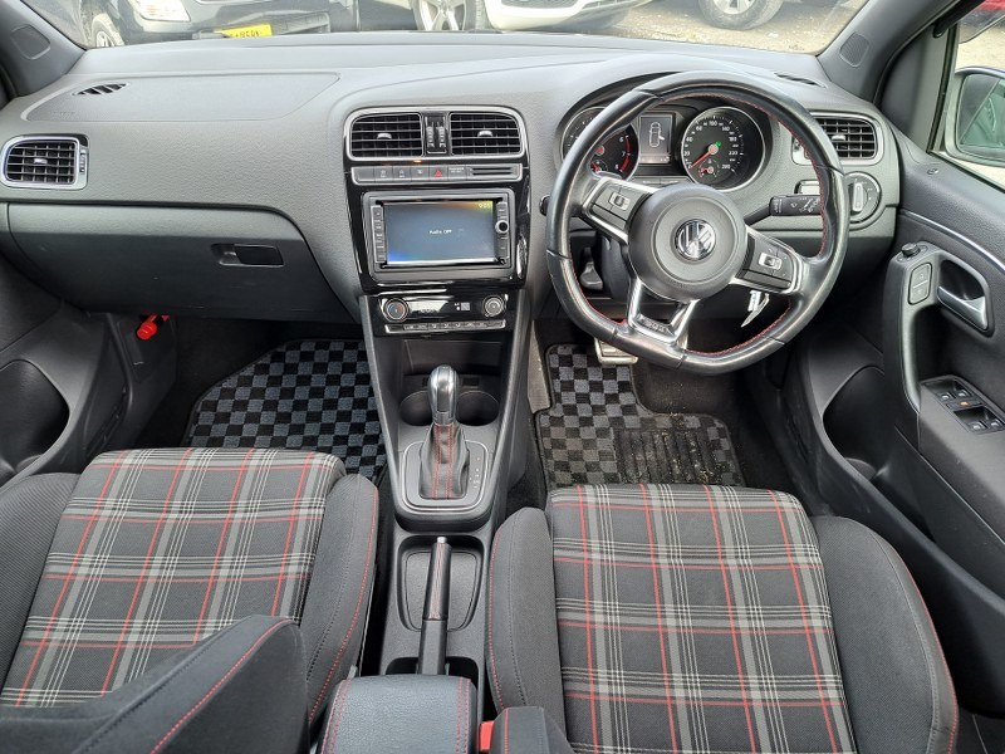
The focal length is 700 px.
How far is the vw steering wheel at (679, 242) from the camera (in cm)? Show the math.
Opposite edges: (546, 222), (850, 222)
Actual span ≈ 38.3 cm
Apparent span = 850 - 546 = 304 px
Depth = focal length · actual span / apparent span = 700 · 38.3 / 304 = 88.2 cm
